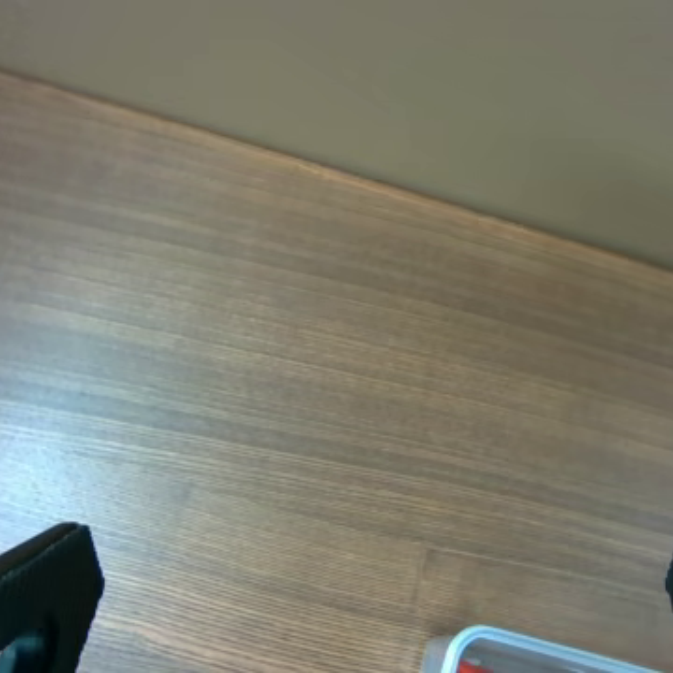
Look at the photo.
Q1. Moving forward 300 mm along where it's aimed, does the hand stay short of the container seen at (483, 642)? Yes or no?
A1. no

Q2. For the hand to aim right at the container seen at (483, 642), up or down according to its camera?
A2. down

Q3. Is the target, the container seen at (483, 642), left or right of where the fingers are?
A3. right

